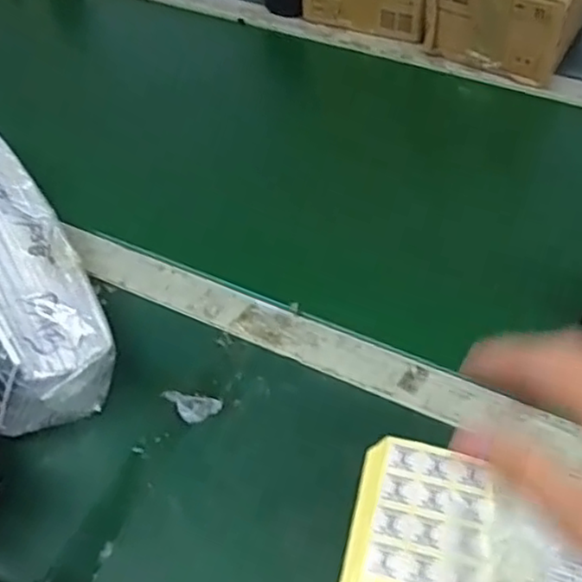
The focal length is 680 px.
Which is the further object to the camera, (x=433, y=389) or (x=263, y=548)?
(x=433, y=389)

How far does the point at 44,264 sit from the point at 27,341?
68 mm

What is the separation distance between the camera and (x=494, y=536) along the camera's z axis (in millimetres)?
381

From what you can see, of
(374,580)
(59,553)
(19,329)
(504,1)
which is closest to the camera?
(374,580)

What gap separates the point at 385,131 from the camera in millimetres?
813

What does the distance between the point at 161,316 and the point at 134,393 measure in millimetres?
73

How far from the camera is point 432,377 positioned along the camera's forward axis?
49.7 centimetres

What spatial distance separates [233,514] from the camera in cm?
44.0

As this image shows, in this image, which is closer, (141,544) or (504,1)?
(141,544)

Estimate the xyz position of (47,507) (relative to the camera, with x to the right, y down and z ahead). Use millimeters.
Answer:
(-153, 136, 440)

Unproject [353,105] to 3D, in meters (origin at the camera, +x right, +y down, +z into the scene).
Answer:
(0.077, -0.228, 0.826)

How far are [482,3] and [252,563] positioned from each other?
59.5cm

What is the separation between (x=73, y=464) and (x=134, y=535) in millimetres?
68

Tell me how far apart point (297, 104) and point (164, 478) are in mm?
543

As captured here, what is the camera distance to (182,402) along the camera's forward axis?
486mm

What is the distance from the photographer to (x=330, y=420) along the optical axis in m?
0.474

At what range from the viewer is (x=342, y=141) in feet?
2.703

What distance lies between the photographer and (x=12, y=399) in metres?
0.446

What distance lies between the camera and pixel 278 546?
0.428m

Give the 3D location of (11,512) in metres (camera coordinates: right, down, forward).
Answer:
(-0.175, 0.139, 0.439)

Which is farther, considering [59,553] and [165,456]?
[165,456]

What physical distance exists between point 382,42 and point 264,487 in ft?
1.866

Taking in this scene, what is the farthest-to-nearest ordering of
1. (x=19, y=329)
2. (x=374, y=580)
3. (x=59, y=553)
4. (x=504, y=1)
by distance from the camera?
(x=504, y=1), (x=19, y=329), (x=59, y=553), (x=374, y=580)
